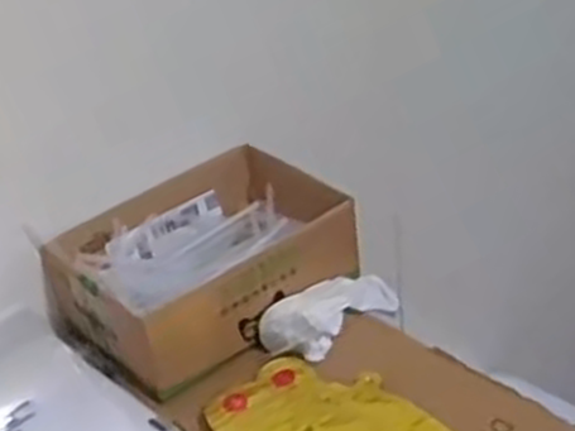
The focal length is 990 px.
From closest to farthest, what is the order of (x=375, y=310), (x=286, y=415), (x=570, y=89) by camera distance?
(x=286, y=415), (x=375, y=310), (x=570, y=89)

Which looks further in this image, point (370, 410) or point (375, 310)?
point (375, 310)

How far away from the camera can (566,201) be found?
1407 millimetres

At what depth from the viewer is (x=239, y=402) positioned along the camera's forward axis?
0.63 meters

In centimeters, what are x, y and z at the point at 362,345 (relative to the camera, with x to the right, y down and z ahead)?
(5.1, 8.9, 68.2)

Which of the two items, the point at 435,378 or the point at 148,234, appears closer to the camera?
the point at 435,378

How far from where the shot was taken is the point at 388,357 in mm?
669

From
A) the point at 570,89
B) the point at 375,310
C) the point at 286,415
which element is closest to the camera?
the point at 286,415

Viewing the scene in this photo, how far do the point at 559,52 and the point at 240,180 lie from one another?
0.69 meters

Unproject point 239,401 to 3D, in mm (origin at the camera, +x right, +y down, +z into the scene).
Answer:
(-30, 118, 634)

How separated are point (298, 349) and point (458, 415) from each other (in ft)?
0.38

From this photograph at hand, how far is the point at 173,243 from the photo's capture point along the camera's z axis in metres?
0.76

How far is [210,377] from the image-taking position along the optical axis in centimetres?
68.0

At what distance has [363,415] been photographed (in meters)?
0.62

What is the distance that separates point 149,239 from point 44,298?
87 mm

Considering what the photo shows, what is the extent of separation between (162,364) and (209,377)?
0.154ft

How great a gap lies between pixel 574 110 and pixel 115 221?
820 mm

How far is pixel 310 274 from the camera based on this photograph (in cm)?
69.9

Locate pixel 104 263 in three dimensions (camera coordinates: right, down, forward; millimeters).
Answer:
(-132, 35, 721)

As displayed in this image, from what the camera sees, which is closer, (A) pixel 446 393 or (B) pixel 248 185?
(A) pixel 446 393

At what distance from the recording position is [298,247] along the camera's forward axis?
2.255 ft

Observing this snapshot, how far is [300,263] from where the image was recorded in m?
0.69

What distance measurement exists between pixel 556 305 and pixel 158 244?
860 millimetres
